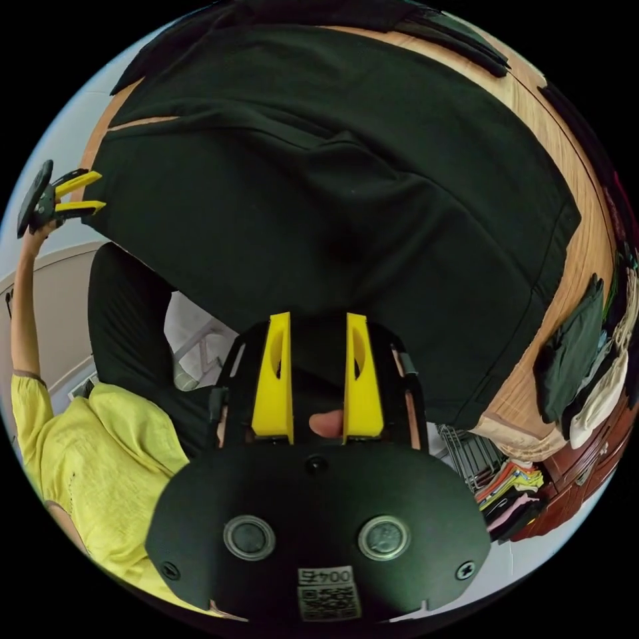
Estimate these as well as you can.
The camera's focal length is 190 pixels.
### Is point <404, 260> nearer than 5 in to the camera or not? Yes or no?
No.

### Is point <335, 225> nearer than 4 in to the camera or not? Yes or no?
No.

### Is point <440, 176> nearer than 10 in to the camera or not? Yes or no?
Yes.

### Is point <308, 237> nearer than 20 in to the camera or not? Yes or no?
Yes.

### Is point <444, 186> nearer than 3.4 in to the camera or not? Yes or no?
No.

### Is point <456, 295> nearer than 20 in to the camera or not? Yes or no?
Yes.

